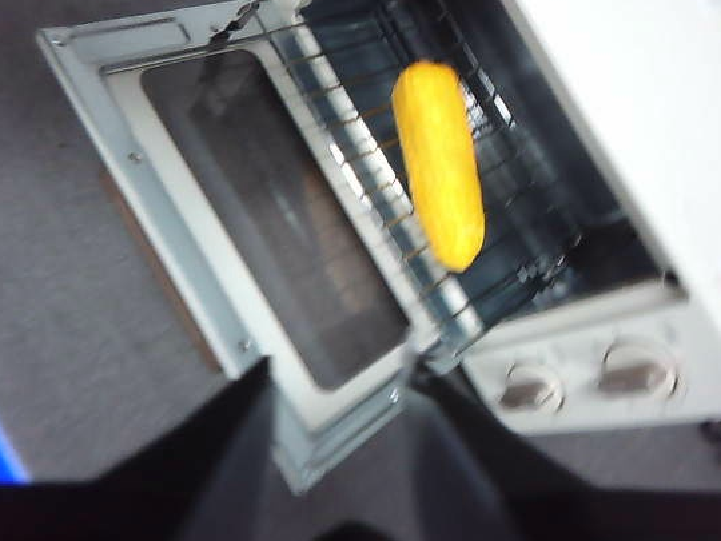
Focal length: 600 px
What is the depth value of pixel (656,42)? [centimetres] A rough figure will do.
34 cm
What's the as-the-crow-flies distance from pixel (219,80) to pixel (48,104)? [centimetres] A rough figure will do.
12 cm
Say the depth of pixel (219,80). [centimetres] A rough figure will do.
42 cm
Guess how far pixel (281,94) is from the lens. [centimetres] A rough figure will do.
42 cm
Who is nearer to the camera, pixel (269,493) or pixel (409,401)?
pixel (409,401)
